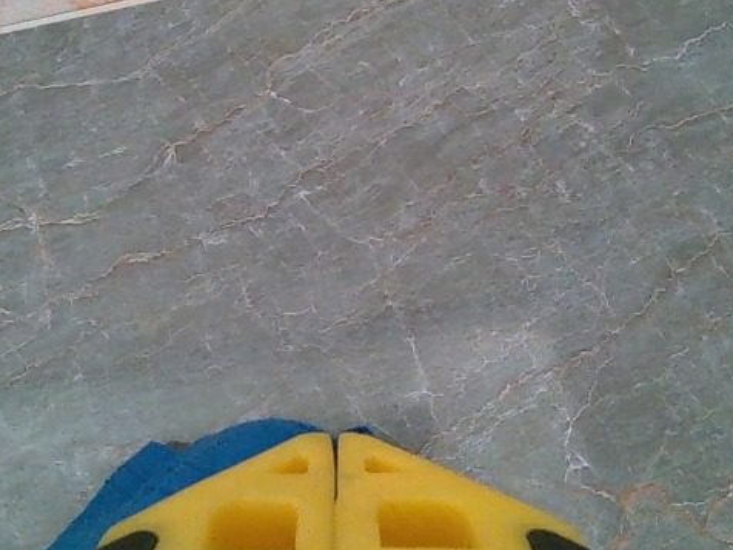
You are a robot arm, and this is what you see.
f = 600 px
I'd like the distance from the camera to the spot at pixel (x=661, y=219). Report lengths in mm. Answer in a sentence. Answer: It's about 249 millimeters away.
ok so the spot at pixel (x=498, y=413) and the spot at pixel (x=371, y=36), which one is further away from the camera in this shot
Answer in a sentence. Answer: It's the spot at pixel (x=371, y=36).
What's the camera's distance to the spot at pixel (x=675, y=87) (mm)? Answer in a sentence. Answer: Its depth is about 264 millimeters.
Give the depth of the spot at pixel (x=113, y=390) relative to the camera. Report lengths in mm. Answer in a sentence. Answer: I'd say 240 millimeters.
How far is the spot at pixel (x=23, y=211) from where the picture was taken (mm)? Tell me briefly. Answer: Depth: 262 millimeters.
